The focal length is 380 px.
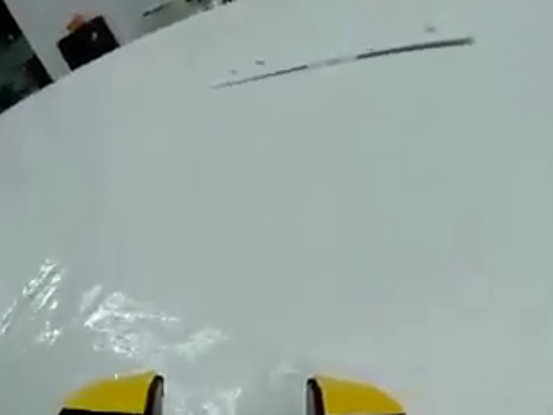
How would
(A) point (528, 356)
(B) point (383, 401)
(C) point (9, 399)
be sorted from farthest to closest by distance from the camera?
(C) point (9, 399) > (A) point (528, 356) > (B) point (383, 401)

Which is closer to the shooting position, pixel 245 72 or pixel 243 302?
pixel 243 302

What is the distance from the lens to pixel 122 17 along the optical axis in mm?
2305

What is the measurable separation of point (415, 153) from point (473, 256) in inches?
3.55

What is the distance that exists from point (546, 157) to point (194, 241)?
235 millimetres

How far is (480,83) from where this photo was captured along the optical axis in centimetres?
26.7

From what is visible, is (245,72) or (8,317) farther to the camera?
(245,72)

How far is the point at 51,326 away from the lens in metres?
0.23

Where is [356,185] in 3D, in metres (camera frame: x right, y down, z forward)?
(0.050, -0.013, 0.234)

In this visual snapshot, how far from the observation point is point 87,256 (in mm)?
280

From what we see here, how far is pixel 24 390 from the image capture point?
0.19 m

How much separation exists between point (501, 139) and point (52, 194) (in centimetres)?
46.0

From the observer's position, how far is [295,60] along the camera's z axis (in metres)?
0.43

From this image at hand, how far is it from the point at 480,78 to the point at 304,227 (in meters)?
0.20

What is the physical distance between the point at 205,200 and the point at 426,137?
16.6cm

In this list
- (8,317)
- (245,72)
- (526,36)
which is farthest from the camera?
(245,72)

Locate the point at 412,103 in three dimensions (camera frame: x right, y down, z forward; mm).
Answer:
(109, -81, 280)

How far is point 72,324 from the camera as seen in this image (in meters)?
0.22

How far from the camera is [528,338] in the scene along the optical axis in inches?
4.98

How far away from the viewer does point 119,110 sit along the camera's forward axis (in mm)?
556

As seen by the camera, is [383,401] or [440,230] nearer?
[383,401]

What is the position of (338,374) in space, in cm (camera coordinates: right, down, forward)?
(2.8, 7.1, 15.0)

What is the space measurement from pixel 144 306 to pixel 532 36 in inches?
16.64
